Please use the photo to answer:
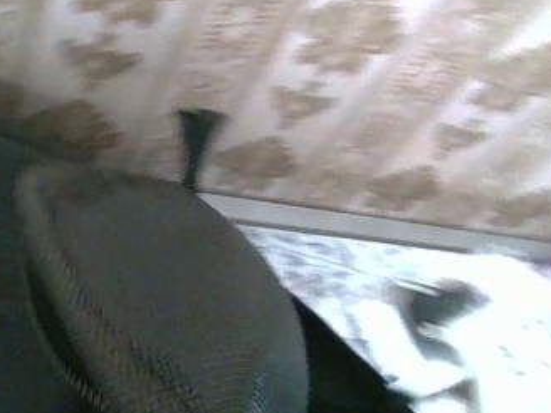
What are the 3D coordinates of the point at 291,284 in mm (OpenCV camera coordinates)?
(11, 58, 490)

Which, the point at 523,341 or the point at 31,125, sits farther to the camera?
the point at 523,341

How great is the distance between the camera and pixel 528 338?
57.9cm

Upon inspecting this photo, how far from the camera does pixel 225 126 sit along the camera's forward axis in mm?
466

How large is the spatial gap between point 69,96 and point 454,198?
0.35 meters

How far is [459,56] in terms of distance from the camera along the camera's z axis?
447mm

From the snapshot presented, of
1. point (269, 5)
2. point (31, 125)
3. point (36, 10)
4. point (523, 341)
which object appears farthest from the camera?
point (523, 341)

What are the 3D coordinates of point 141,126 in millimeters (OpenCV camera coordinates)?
(-93, -55, 450)

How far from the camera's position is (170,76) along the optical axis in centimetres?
41.5

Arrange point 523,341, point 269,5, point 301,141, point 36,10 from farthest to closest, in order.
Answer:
point 523,341, point 301,141, point 269,5, point 36,10

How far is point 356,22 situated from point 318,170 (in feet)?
0.49

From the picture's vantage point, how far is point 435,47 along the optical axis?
1.434 ft

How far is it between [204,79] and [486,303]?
0.32 meters

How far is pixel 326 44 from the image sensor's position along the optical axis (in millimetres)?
418

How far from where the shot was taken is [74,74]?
39.9 centimetres

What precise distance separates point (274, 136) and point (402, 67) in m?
0.10

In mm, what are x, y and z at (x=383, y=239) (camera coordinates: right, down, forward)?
(92, 29, 579)

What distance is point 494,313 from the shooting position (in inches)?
22.74

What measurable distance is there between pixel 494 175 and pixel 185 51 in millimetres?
308

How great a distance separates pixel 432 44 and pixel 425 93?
0.152 ft

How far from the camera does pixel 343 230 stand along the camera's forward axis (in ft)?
1.84

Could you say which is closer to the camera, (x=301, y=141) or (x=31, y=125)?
(x=31, y=125)
